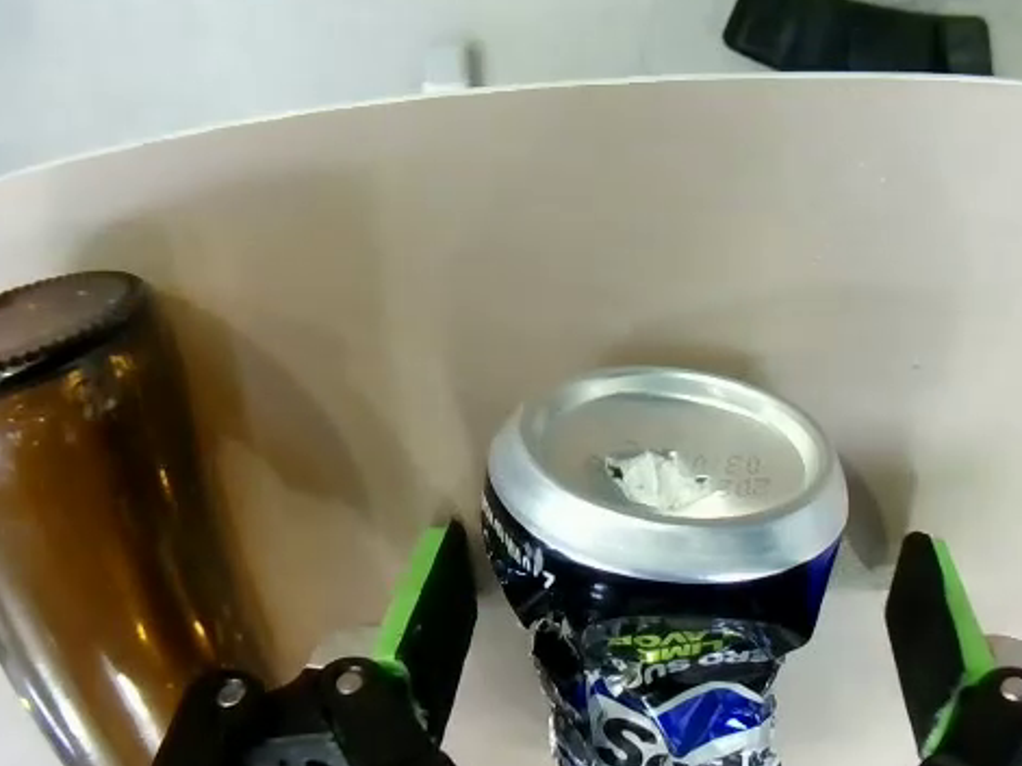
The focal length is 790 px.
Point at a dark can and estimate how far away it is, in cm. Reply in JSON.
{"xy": [665, 508], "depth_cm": 9.8}
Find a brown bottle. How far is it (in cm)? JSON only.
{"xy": [77, 530], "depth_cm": 9.3}
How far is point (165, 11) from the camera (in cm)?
82.7
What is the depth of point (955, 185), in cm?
12.1
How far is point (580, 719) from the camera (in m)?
0.116
